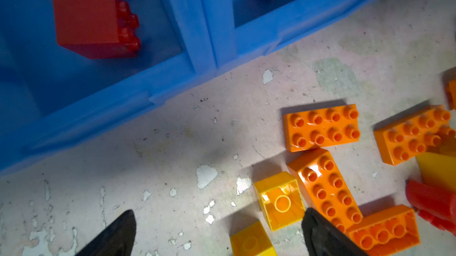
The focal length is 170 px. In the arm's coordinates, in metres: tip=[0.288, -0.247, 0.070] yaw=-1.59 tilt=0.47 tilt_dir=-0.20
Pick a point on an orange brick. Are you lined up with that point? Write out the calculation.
Orange brick: pixel (327, 195)
Going straight down, the gripper lands at: (213, 174)
Gap right in the image ~ 0.091 m
Gap up in the image ~ -0.011 m
Image right, in the arm's axes = (cos(yaw), sin(yaw)) = (cos(-1.59), sin(-1.59)) = (-0.019, -1.000)
Image up, in the arm's axes = (-sin(yaw), cos(yaw)) = (1.000, -0.019)
Move = gap right * image right + gap up * image up = 0.091 * (-0.019, -1.000) + (-0.011) * (1.000, -0.019) = (-0.013, -0.091) m
New position = tip + move = (0.288, -0.247) + (-0.013, -0.091) = (0.275, -0.338) m
Length of the move = sqrt((-0.013)**2 + (-0.091)**2) = 0.092 m
Lined up (within 0.02 m)? 0.092 >= 0.02, so no
